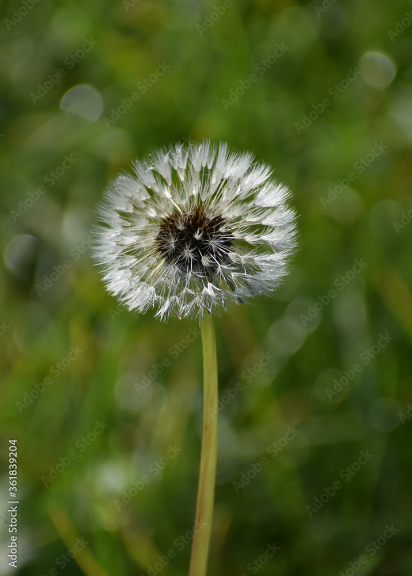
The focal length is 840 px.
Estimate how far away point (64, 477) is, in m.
0.217
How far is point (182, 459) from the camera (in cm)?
23.3
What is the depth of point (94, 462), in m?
0.230
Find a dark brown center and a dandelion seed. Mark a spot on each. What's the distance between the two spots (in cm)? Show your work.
Dark brown center: pixel (194, 239), depth ≈ 17.3 cm
Dandelion seed: pixel (195, 231), depth ≈ 17.4 cm
Offset in the image plane ≈ 0.2 cm
Depth offset = 17.4 − 17.3 = 0.1 cm
Distance = √(offset in the image plane² + depth offset²) = √(0.2² + 0.1²) = 0.2 cm
